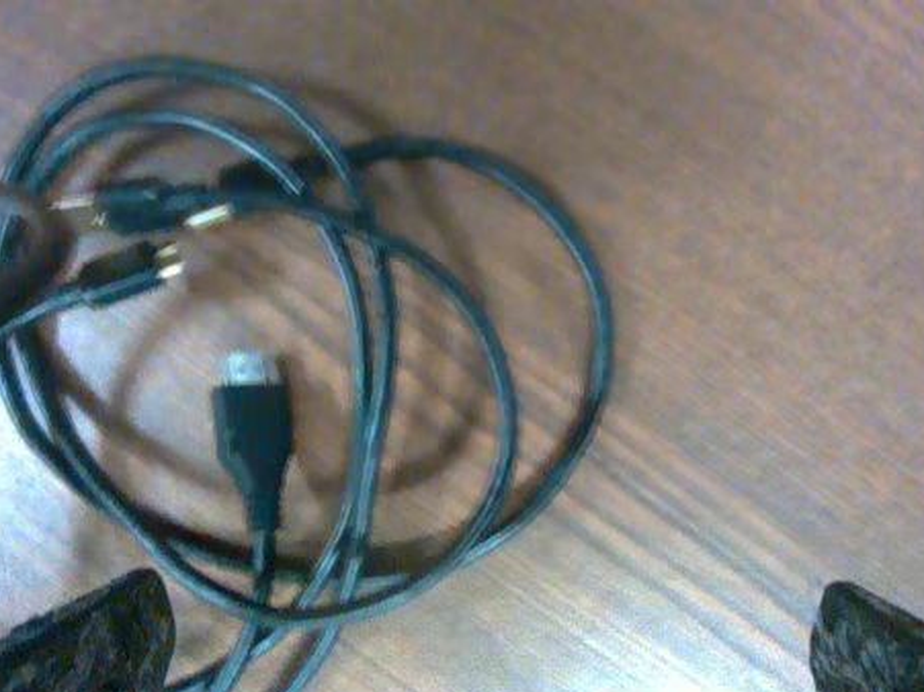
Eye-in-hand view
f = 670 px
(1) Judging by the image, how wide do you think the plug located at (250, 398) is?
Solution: around 0.020 m
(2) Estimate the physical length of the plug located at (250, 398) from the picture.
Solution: around 0.054 m
